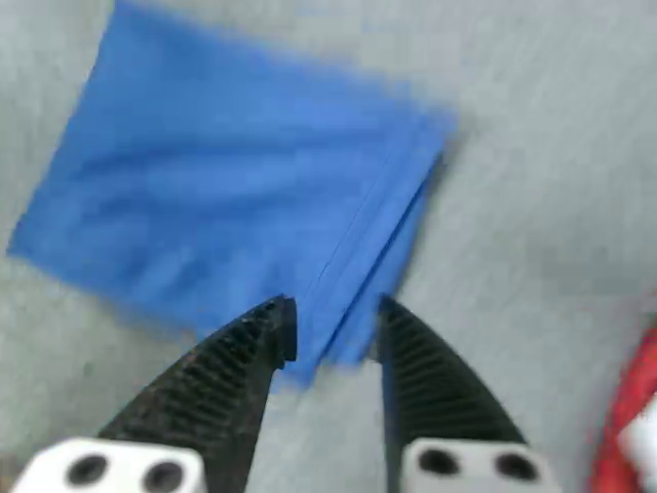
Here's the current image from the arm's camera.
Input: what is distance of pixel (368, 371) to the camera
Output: 23.8 centimetres
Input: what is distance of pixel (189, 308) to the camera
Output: 23.5 centimetres
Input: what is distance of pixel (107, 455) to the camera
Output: 7.4 centimetres
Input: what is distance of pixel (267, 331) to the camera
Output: 11.6 centimetres
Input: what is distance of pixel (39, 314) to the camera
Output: 22.9 centimetres
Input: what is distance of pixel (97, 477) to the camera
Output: 7.3 centimetres
